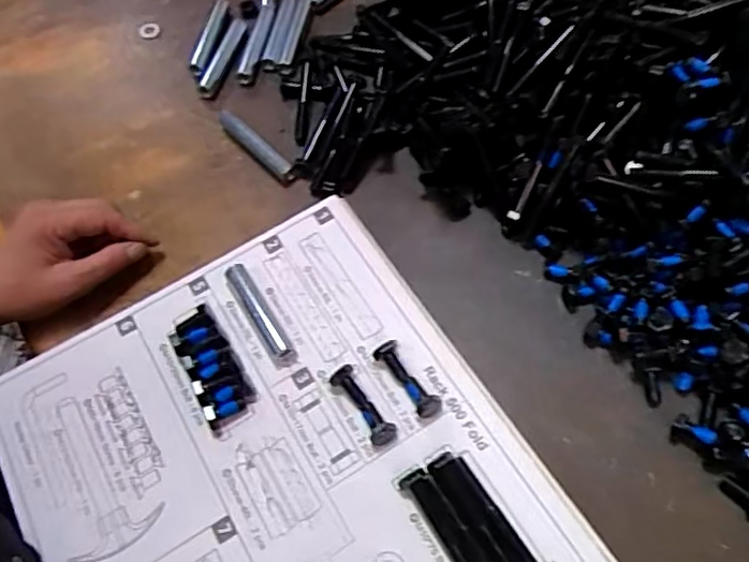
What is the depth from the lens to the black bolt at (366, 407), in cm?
39.0
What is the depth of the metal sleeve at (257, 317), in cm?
42.1
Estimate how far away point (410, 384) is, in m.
0.38
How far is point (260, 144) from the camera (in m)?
0.52
